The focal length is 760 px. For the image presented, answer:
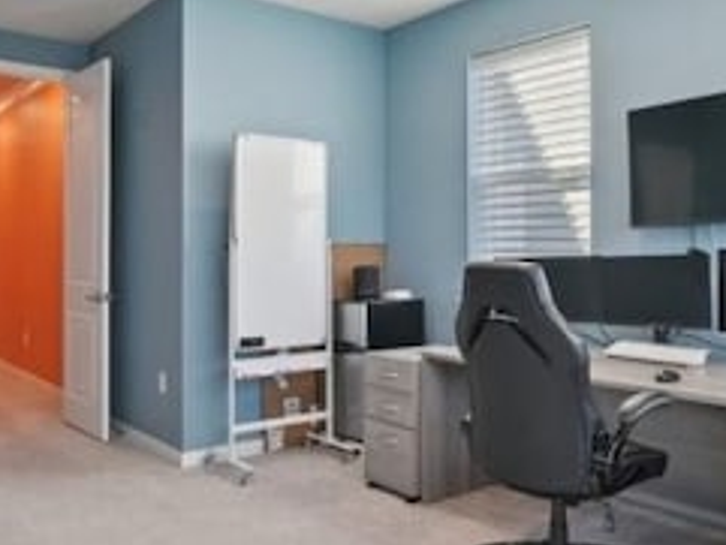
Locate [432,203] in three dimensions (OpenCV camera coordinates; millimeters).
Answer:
(462, -450, 4804)

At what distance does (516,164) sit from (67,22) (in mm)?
3116

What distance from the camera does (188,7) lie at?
434 cm

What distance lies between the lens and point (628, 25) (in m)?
3.58

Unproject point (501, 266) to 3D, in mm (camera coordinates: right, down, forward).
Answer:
(463, -24, 2453)

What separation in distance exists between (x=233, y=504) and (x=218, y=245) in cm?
153

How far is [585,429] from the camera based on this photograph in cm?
239

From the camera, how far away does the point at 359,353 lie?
459cm

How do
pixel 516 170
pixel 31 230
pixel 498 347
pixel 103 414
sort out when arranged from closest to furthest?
pixel 498 347 < pixel 516 170 < pixel 103 414 < pixel 31 230

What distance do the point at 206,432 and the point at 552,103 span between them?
8.79ft

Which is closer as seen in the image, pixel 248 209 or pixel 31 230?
pixel 248 209

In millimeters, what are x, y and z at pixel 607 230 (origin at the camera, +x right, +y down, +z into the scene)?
(1241, -218, 3727)

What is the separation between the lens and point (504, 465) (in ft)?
8.48

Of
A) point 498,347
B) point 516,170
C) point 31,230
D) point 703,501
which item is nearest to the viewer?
point 498,347

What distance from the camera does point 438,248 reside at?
15.6 feet

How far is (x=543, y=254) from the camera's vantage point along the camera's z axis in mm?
4029

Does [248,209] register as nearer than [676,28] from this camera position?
No

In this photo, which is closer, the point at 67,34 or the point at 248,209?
the point at 248,209

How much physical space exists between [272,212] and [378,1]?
1455 millimetres

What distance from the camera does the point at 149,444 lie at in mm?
4760

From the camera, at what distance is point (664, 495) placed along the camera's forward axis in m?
3.38

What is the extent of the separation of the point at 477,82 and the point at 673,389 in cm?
254

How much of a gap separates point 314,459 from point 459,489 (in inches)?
39.9
